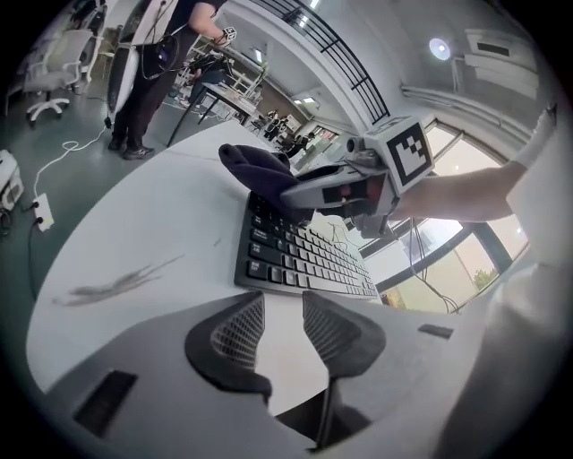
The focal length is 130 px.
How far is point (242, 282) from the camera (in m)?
0.093
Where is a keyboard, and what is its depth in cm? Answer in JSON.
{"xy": [283, 257], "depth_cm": 13.8}
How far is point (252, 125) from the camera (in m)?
4.602
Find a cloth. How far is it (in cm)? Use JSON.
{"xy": [255, 168], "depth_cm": 14.8}
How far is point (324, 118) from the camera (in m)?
4.719
